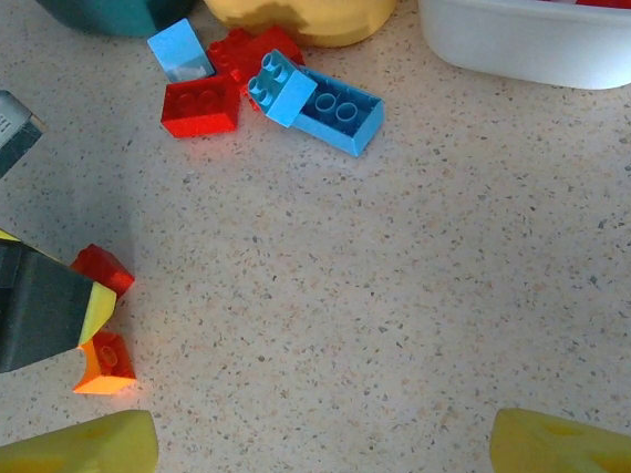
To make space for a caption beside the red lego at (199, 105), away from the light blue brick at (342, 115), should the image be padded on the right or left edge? Left.
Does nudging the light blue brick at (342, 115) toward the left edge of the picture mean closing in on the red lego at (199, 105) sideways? Yes.
